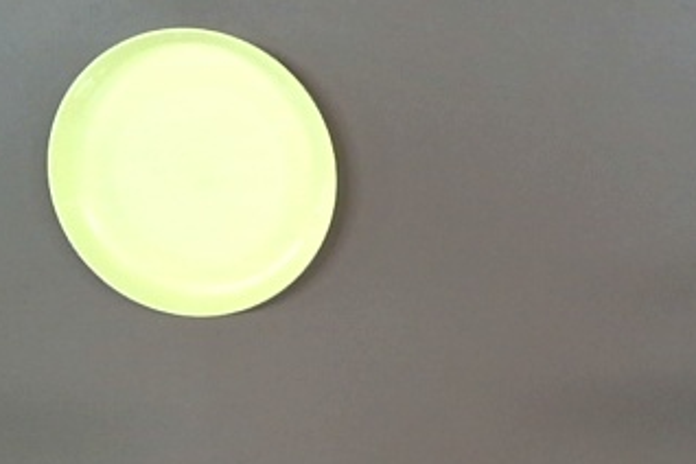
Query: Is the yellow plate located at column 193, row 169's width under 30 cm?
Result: Yes.
